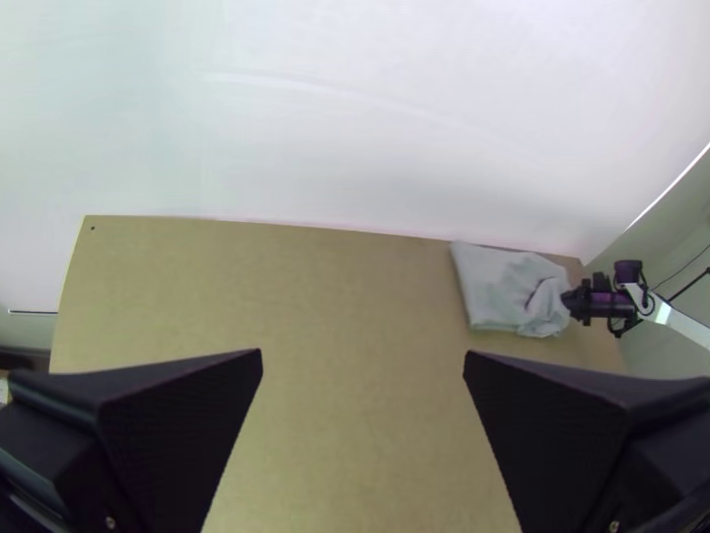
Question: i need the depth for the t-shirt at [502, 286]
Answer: About 66.4cm.

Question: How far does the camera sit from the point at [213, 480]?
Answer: About 6.9cm.

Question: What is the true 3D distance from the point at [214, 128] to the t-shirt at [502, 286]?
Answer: About 60.2cm.

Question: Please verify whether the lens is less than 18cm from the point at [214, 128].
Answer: No.

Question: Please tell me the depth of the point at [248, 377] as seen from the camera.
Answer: About 9.5cm.

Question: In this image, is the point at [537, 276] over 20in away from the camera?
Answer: Yes.

